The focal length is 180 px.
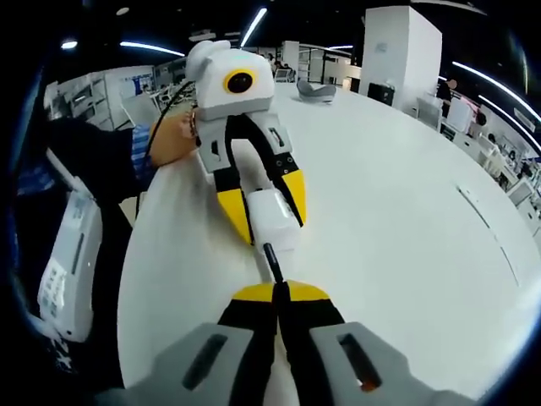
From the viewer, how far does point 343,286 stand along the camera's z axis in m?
0.131

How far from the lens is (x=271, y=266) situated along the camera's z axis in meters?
0.129

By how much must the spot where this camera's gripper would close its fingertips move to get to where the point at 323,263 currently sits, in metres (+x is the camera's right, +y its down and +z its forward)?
(0.026, -0.003, 0.020)

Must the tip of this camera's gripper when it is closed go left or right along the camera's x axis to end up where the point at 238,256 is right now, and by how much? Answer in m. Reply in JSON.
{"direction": "left", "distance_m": 0.048}

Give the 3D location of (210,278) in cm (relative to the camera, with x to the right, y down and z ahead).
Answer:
(-5.8, 6.3, 13.3)

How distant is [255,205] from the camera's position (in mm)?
148

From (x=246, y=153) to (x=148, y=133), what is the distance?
186 mm

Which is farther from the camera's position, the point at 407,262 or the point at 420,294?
the point at 407,262

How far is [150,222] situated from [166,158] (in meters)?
0.140

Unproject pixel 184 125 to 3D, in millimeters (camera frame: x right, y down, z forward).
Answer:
(-147, -121, 227)

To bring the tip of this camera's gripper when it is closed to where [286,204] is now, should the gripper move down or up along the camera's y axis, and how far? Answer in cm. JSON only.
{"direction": "up", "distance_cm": 5.5}

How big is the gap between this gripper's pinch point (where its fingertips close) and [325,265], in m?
0.034

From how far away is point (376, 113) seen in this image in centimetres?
64.1

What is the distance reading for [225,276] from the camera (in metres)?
0.135

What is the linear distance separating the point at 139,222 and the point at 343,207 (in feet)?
0.823

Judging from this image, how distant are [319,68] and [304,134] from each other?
21.773 feet

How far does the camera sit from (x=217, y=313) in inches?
4.37

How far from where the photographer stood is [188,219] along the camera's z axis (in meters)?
0.179

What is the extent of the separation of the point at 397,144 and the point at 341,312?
17.55 inches

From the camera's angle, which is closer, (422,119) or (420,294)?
(420,294)

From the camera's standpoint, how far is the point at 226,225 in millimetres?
176

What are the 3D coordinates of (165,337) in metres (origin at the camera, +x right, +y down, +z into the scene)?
(-0.090, 0.104, 0.087)

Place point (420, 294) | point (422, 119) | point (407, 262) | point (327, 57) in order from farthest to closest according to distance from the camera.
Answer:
point (327, 57) → point (422, 119) → point (407, 262) → point (420, 294)

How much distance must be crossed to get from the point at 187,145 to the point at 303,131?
0.812 ft

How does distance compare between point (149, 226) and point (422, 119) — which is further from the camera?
point (422, 119)

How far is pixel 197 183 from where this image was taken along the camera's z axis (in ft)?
0.738

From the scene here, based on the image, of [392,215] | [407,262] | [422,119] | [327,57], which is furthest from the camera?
[327,57]
